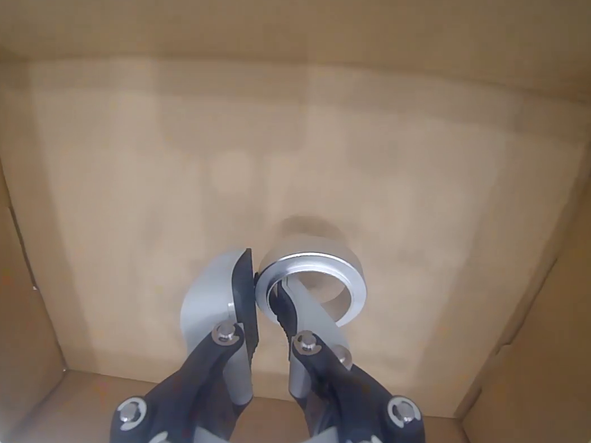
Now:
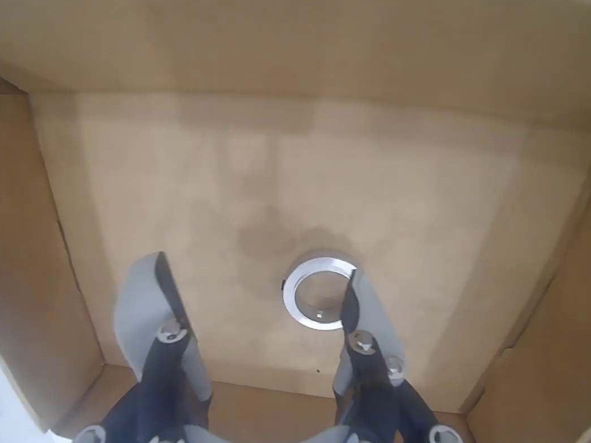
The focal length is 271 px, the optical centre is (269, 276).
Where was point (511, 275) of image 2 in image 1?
[508, 265]
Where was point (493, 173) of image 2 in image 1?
[488, 152]
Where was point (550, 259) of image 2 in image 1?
[548, 246]
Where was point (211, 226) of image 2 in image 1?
[182, 212]
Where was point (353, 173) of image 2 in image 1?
[338, 151]
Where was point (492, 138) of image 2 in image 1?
[486, 113]
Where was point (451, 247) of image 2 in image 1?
[444, 234]
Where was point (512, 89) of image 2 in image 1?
[509, 50]
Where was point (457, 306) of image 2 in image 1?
[451, 300]
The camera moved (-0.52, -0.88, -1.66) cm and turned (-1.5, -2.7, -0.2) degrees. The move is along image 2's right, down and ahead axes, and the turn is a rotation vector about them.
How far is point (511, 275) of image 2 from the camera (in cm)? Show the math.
Same point in image 1: (508, 265)
Lens distortion: too large to triangulate
Estimated depth ≈ 14.9 cm
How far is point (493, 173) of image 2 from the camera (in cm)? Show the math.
Same point in image 1: (488, 152)
Lens distortion: too large to triangulate
Estimated depth ≈ 12.9 cm
